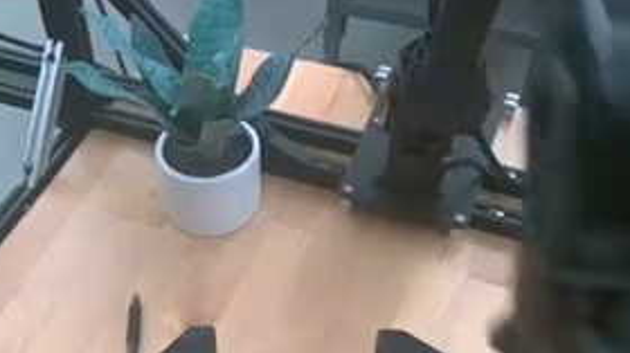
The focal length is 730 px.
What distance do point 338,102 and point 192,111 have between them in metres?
0.294

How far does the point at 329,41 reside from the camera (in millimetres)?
2295

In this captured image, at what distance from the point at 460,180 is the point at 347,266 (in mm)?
141

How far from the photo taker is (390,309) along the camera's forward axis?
2.134 ft

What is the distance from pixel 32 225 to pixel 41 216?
15 millimetres

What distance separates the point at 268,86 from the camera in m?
0.620

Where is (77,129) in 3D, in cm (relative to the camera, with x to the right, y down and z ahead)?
(-26.6, -5.4, 79.2)

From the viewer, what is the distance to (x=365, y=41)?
2.395 meters

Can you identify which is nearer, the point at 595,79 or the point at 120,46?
the point at 595,79

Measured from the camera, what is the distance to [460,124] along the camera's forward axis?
0.657m

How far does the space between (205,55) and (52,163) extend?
0.243 meters

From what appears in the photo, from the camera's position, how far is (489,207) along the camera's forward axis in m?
0.722

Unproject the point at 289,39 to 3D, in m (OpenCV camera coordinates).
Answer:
(-0.095, -0.449, 2.469)

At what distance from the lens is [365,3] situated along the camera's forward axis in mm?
2195

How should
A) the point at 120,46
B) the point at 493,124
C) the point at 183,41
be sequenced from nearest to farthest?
the point at 120,46 < the point at 183,41 < the point at 493,124

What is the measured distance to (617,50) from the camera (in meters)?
0.223

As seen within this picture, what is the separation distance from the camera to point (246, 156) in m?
0.688

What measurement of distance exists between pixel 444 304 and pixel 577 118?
0.450 m

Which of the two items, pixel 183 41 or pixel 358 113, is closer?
pixel 183 41

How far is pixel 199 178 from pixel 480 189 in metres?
0.274

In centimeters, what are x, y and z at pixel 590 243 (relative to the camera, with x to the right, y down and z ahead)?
(8.3, 2.1, 23.4)

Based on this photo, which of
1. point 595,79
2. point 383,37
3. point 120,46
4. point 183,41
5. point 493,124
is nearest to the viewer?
point 595,79

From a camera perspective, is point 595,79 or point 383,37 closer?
point 595,79
